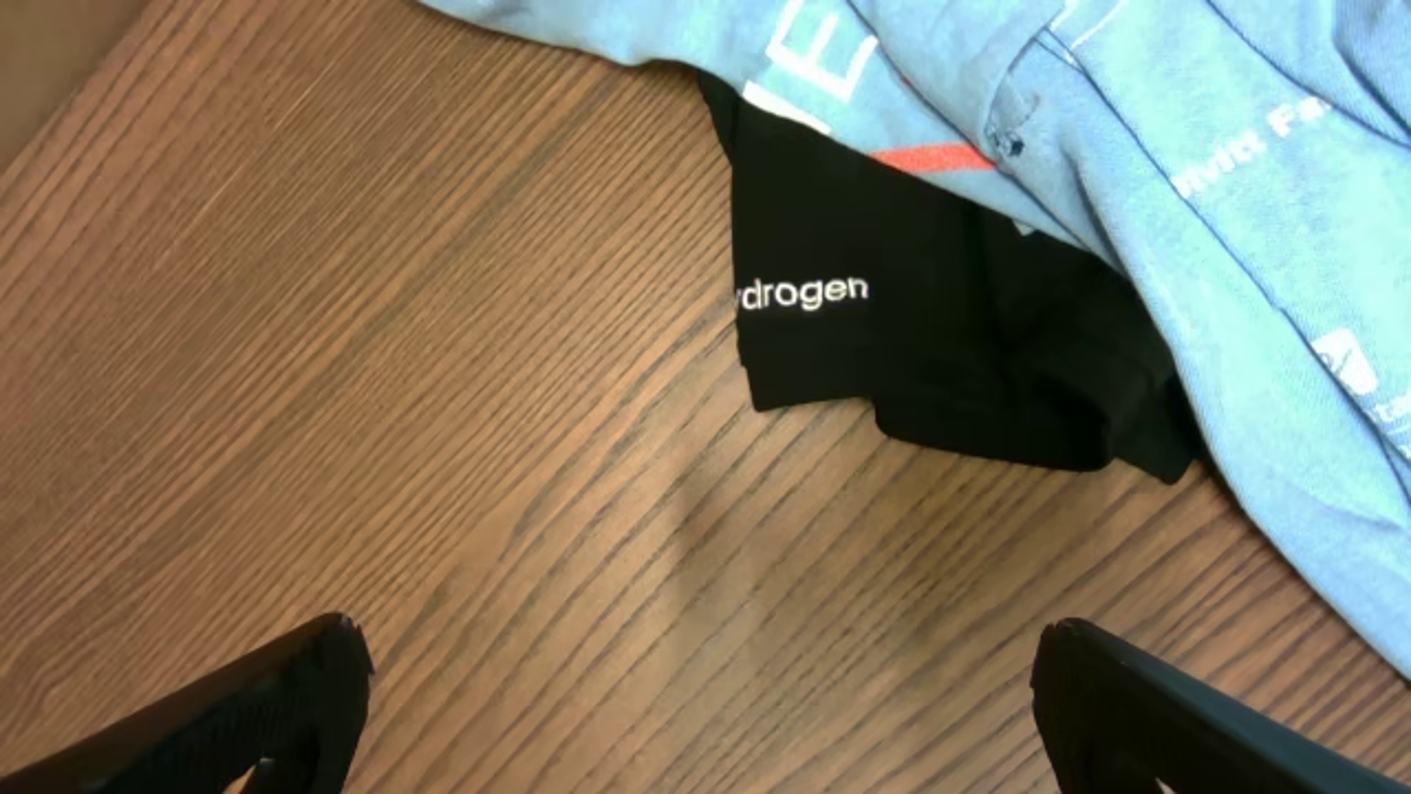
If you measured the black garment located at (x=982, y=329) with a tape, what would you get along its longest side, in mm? Around 147 mm long.
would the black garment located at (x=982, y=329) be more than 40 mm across yes
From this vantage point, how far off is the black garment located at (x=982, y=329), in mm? It's 212 mm away.
